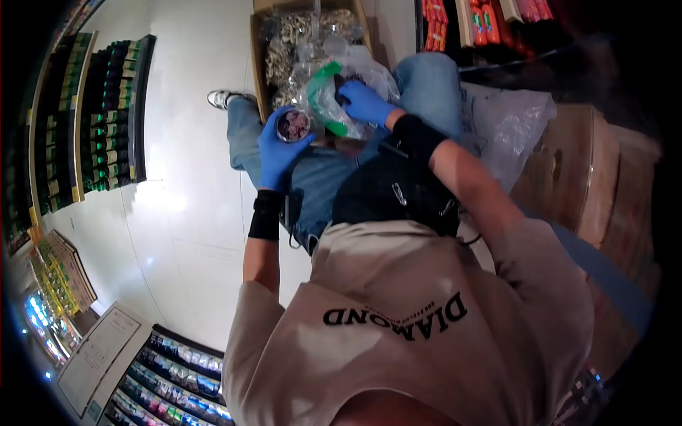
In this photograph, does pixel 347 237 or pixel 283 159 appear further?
pixel 283 159

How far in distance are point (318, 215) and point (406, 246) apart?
0.210 metres

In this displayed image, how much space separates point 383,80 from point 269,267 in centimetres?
50.8

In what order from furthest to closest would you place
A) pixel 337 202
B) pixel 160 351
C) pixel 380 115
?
pixel 160 351
pixel 380 115
pixel 337 202

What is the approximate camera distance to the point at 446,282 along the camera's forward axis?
22.1cm

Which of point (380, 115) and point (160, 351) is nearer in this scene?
point (380, 115)

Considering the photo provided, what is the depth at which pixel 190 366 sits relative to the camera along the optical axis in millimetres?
1374

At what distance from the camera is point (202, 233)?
1.218 m

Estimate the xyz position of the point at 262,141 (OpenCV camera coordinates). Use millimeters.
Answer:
(-153, -154, 431)

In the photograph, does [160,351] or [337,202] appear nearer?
[337,202]

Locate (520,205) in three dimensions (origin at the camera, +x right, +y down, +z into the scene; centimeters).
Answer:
(49.2, -2.1, 42.3)

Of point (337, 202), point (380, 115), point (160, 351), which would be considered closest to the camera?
point (337, 202)

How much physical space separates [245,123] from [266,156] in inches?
11.62

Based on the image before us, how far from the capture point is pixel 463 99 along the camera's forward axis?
0.450 meters

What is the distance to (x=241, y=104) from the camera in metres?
0.733

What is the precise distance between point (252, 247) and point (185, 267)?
4.497ft

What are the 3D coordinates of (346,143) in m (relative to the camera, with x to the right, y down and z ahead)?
(0.057, -0.323, 0.970)

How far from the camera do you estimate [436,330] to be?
196 mm

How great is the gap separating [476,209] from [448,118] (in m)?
0.232

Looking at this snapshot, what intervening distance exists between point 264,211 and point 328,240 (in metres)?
0.151

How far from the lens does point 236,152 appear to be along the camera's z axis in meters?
0.562

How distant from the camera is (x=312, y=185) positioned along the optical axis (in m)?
0.488

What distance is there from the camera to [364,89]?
470 mm
